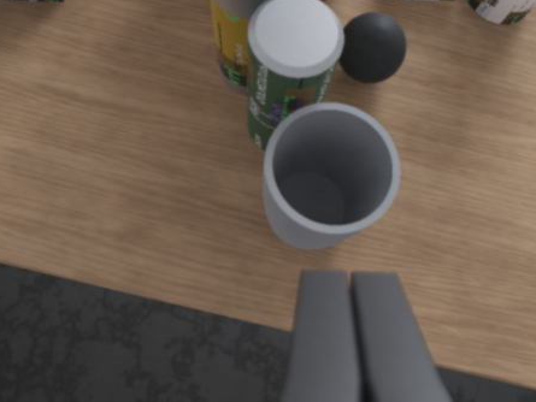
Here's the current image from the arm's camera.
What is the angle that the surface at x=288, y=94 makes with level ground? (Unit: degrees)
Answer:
90°.
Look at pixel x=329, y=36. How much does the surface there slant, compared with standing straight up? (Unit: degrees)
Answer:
90°.
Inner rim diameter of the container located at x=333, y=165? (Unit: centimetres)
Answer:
6.8 centimeters.
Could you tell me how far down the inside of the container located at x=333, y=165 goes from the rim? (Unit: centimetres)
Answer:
10.6 centimeters.
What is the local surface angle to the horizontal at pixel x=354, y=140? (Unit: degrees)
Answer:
89°.
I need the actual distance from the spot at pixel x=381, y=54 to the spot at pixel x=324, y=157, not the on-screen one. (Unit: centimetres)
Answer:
9.1 centimeters.
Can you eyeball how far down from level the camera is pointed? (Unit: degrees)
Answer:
76°.
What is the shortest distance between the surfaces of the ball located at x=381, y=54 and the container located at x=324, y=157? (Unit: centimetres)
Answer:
7.3 centimeters.
